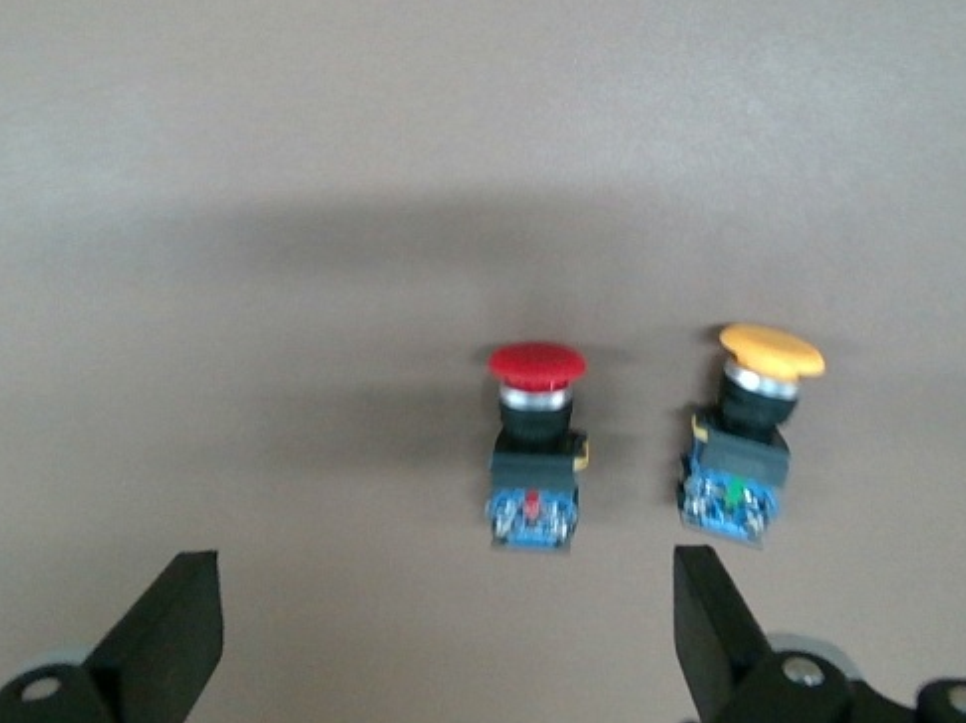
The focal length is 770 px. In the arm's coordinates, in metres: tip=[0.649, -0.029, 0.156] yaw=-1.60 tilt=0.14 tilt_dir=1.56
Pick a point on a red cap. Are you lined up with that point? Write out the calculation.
Red cap: pixel (535, 366)
Going straight down, the gripper lands at: (514, 395)
Gap right in the picture ≈ 0.008 m
Gap up in the picture ≈ 0.011 m
Picture right, in the arm's axes = (cos(yaw), sin(yaw)) = (cos(-1.60), sin(-1.60)) = (-0.029, -1.000)
Picture up, in the arm's axes = (-sin(yaw), cos(yaw)) = (1.000, -0.029)
Move = gap right × picture right + gap up × picture up = 0.008 × (-0.029, -1.000) + 0.011 × (1.000, -0.029) = (0.011, -0.008) m
Target = tip + move = (0.649, -0.029) + (0.011, -0.008) = (0.660, -0.037) m
Length of the move = √(0.011² + (-0.008)²) = 0.014 m
Lined up (within 0.02 m)? 0.014 < 0.02, so yes
